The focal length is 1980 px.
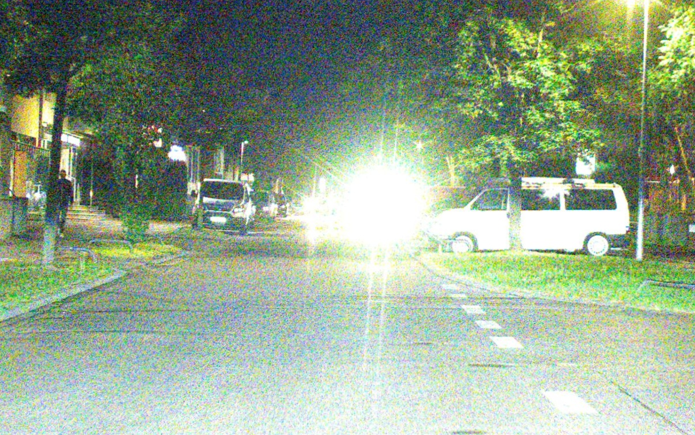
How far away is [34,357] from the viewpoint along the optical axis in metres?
18.2

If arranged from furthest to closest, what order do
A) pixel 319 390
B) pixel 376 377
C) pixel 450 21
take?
pixel 450 21 > pixel 376 377 > pixel 319 390

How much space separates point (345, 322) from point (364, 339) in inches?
91.4

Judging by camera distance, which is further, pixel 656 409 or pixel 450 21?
pixel 450 21

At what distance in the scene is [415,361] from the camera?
18101 mm

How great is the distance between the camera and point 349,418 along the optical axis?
528 inches

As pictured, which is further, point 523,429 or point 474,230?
point 474,230

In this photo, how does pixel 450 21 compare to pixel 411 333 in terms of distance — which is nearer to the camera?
pixel 411 333

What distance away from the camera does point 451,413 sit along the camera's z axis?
13720 mm

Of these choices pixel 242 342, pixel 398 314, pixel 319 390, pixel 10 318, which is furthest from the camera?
pixel 398 314

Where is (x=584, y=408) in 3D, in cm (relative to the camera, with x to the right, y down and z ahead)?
(171, 136, 1425)

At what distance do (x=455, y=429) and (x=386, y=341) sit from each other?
754 cm

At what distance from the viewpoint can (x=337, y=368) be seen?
56.6ft

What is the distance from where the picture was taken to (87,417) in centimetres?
1327

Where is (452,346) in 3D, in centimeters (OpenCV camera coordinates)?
(106, 129, 2001)

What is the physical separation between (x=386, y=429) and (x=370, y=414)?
2.82 feet

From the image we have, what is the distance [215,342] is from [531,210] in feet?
90.3

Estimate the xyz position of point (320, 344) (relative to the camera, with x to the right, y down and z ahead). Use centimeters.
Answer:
(-27, 128, 2007)

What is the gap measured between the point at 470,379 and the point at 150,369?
9.12 ft

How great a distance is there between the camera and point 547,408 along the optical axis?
14243mm

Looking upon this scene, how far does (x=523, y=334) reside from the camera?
71.5 ft

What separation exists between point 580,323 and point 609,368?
234 inches

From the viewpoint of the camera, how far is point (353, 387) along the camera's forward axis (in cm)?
1550
